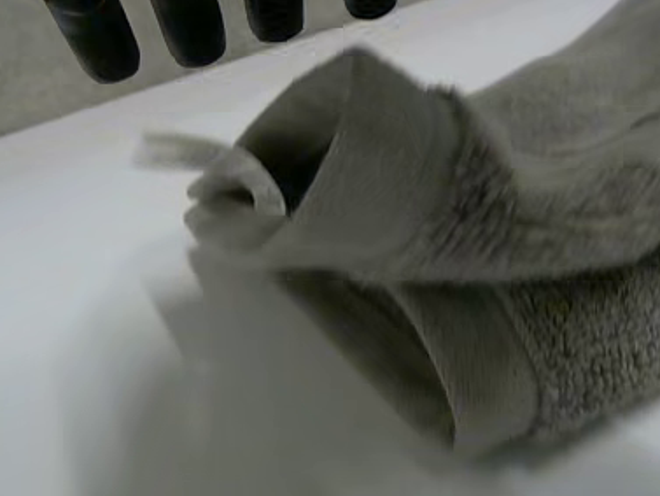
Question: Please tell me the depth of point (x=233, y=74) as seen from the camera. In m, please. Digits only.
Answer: 0.623

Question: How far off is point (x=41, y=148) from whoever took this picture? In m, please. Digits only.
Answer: 0.531

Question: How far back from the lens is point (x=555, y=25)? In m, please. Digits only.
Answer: 0.577

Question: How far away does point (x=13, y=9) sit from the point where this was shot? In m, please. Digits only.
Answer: 0.581

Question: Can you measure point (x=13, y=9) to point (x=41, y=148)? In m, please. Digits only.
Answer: 0.135

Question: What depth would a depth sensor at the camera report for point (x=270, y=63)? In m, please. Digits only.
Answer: 0.628

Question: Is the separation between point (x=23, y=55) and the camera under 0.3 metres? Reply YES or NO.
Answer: NO

